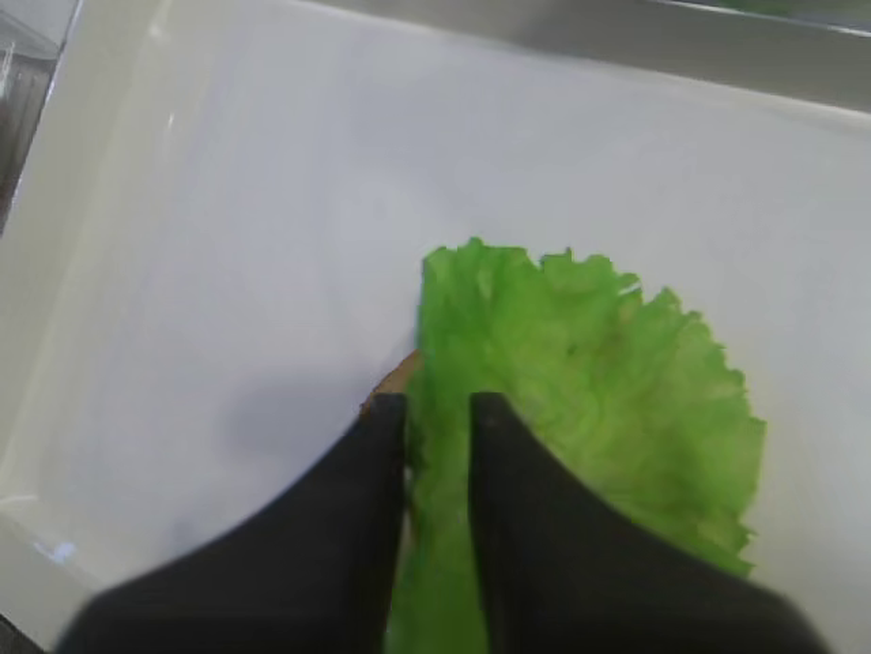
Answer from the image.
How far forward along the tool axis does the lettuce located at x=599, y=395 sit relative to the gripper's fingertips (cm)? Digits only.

3.9

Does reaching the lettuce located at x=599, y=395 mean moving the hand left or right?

right

